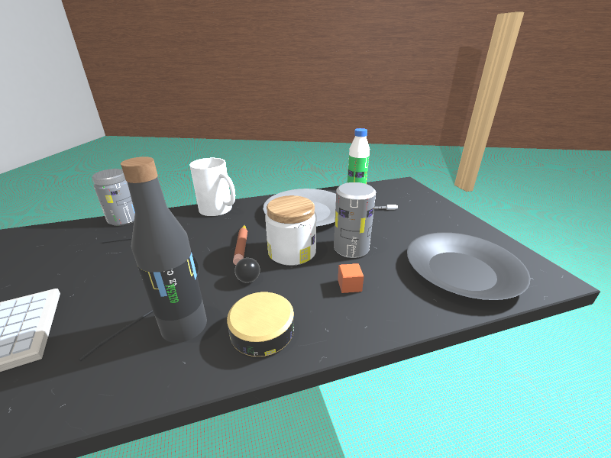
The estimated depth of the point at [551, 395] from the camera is 1.058m.
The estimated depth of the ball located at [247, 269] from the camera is 0.480m.
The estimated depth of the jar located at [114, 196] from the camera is 0.628m.
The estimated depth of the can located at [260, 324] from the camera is 0.383m.
